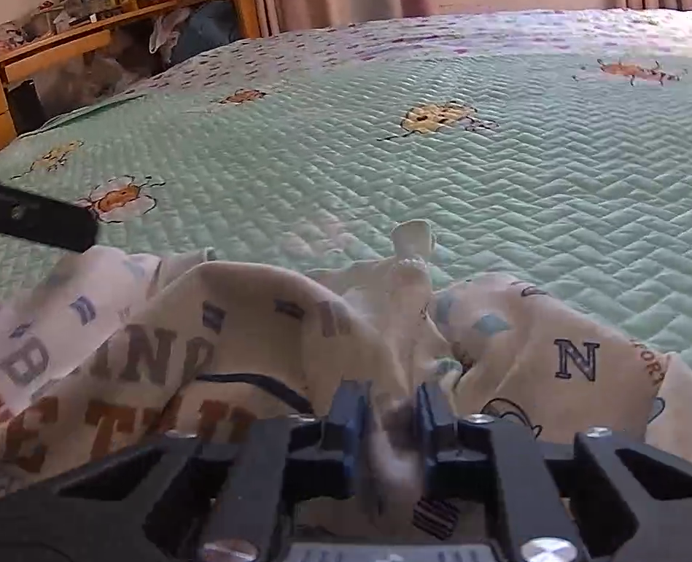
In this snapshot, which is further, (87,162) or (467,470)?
(87,162)

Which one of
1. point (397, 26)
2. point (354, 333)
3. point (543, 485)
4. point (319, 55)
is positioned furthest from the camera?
point (397, 26)

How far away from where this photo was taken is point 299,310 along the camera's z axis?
0.511 ft

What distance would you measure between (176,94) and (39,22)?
162.3 cm

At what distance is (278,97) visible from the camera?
2.499ft

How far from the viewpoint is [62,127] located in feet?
3.151

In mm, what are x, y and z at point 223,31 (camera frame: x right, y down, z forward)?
(-561, -1095, 2194)

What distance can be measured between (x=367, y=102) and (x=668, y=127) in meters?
0.351

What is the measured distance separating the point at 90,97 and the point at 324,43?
1368 millimetres

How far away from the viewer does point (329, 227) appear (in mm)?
351

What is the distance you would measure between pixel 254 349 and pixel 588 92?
52.4 cm

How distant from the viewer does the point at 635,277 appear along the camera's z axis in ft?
0.799

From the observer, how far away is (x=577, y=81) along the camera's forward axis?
1.922ft

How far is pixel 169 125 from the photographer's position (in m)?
0.746

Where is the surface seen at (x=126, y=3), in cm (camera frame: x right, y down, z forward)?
(-98.9, -119.8, 202.6)

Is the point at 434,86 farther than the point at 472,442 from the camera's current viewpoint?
Yes

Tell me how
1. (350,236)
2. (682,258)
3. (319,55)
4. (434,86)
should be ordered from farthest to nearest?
(319,55) > (434,86) > (350,236) > (682,258)

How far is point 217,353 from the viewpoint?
0.160 m

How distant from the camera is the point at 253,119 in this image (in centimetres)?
65.2

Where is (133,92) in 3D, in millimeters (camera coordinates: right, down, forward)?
(-522, -448, 1194)

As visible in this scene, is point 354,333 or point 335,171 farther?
point 335,171

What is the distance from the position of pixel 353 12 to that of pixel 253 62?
1.237 meters

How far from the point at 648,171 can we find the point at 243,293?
0.320 m
